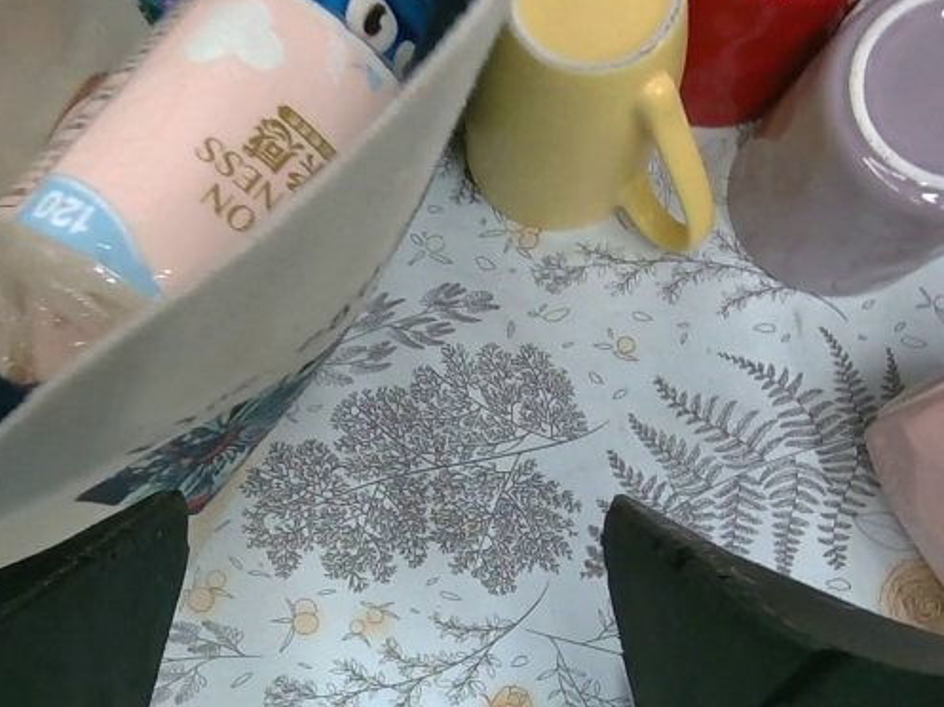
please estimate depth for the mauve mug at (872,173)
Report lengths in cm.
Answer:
23.4
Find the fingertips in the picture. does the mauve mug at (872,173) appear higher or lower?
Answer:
higher
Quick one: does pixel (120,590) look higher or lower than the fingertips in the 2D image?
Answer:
lower
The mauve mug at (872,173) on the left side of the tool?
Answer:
no
